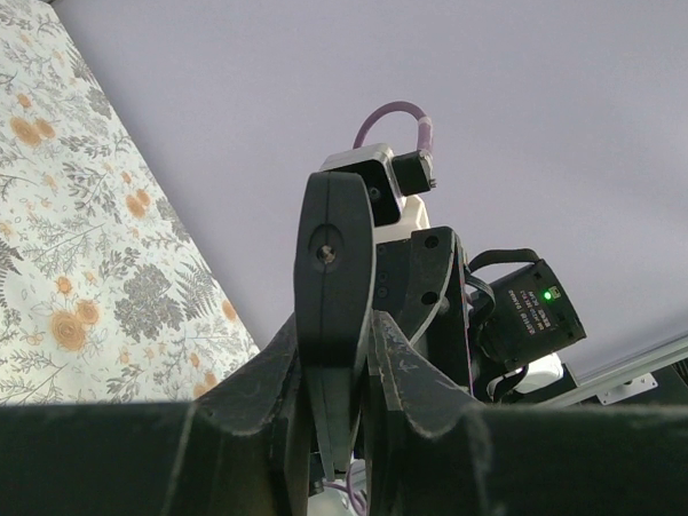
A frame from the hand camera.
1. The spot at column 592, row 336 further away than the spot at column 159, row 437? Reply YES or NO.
YES.
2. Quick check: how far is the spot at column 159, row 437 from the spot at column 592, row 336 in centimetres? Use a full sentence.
The direct distance between the spot at column 159, row 437 and the spot at column 592, row 336 works out to 96.0 cm.
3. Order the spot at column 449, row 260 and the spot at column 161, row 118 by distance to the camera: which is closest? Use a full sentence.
Looking at the spot at column 449, row 260 and the spot at column 161, row 118, what sits nearer the lens is the spot at column 449, row 260.
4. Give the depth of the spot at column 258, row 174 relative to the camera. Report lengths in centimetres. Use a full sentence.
The spot at column 258, row 174 is at a depth of 86.4 cm.
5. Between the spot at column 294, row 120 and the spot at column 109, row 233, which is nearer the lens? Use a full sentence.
For the spot at column 109, row 233 versus the spot at column 294, row 120, closer to the camera is the spot at column 109, row 233.
